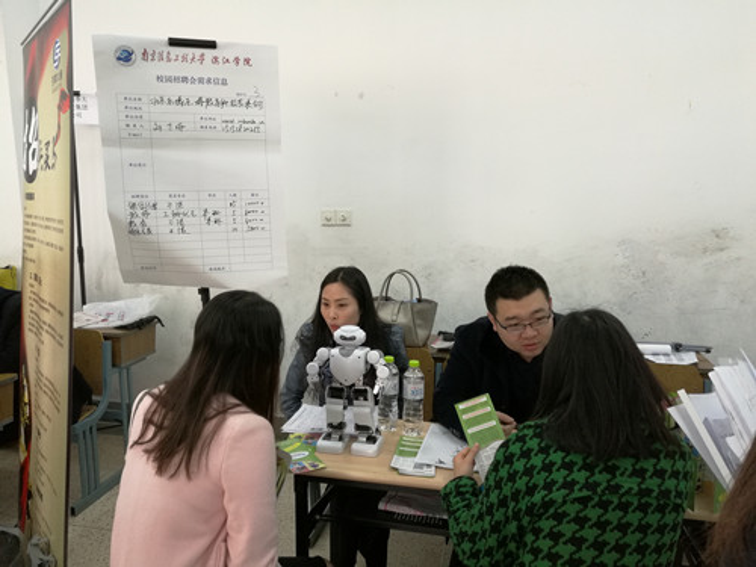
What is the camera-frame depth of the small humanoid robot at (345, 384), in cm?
177.0
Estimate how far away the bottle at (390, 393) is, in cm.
191.6
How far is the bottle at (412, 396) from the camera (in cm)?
188.3
